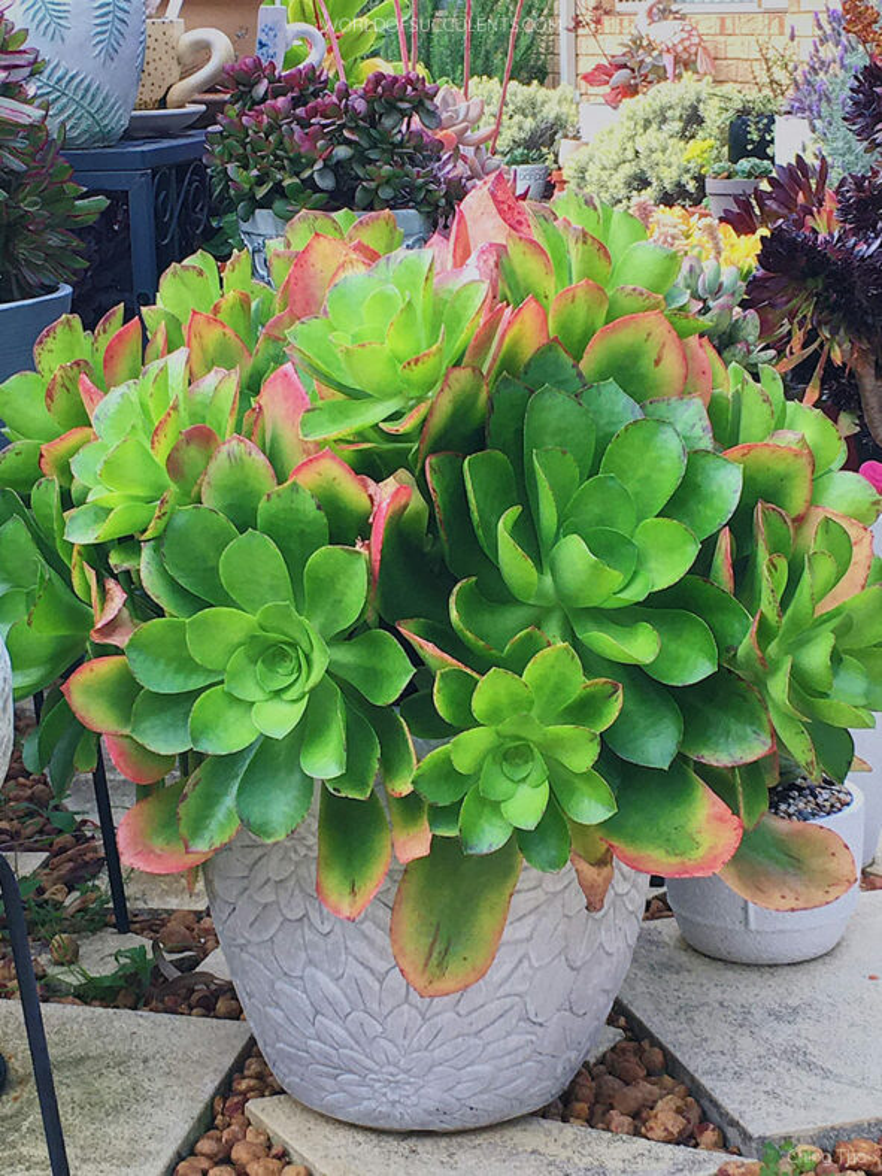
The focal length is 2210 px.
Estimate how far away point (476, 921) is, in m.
1.502
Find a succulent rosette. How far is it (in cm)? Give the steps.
Position in the image: (249, 673)
Edge pixels: (178, 867), (306, 491)
Apparent span = √((306 − 178)² + (867 − 491)²) = 397 px
Actual span ≈ 26.5 cm
Distance = focal length × actual span / apparent span = 2210 × 26.5 / 397 = 147.5 cm
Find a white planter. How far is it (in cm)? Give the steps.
Position in the image: (400, 1030)
Edge pixels: (230, 967), (603, 1018)
Apparent span = √((603 − 230)² + (1018 − 967)²) = 376 px
Actual span ≈ 27.7 cm
Distance = focal length × actual span / apparent span = 2210 × 27.7 / 376 = 162.8 cm
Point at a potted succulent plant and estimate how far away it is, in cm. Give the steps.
Position in the image: (330, 149)
Edge pixels: (211, 141), (449, 161)
Apparent span = √((449 − 211)² + (161 − 141)²) = 239 px
Actual span ≈ 27.8 cm
Distance = focal length × actual span / apparent span = 2210 × 27.8 / 239 = 257.1 cm
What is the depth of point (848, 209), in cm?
235.7
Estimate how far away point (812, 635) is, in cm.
149.7
